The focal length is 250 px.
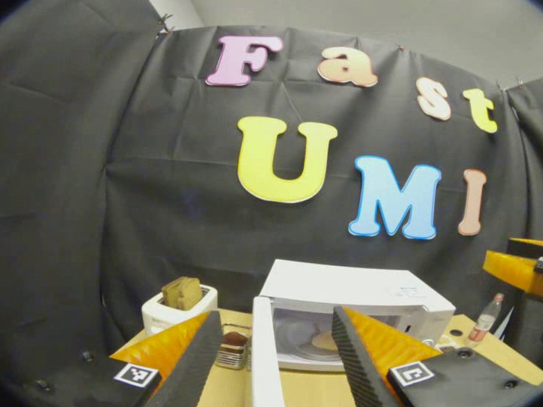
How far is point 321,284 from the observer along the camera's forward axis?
51.7 cm

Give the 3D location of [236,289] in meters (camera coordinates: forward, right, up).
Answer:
(0.804, -0.126, -0.343)

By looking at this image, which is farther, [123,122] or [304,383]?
[123,122]

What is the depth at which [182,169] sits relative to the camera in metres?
0.815

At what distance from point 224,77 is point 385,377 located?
107.1 centimetres

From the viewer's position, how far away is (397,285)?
51.5 cm

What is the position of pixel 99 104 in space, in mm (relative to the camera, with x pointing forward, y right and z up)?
(636, -613, 400)

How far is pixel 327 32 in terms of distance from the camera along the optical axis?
0.874 metres

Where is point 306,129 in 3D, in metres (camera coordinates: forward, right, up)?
(0.850, 0.128, 0.311)

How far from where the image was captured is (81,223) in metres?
0.635

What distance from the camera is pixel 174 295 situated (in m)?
0.504

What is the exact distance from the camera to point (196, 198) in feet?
2.669

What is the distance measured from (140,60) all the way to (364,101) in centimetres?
96.8

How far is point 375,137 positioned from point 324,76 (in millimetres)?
352

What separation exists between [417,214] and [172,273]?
0.955 metres

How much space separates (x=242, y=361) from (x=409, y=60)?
1477mm

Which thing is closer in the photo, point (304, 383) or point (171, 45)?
point (304, 383)

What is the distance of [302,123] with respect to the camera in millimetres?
852

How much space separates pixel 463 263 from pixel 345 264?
57.7 centimetres

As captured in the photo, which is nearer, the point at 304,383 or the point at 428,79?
the point at 304,383

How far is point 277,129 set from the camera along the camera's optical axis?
33.52 inches
